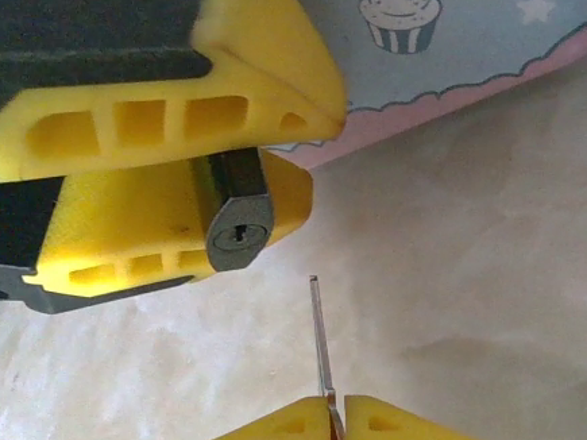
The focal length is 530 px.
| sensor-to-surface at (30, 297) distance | 11.8 cm. |
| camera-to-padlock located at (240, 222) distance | 10.8 cm. |
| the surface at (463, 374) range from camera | 10.9 cm. |
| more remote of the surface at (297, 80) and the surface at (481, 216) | The surface at (481, 216). |
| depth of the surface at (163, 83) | 8.2 cm. |
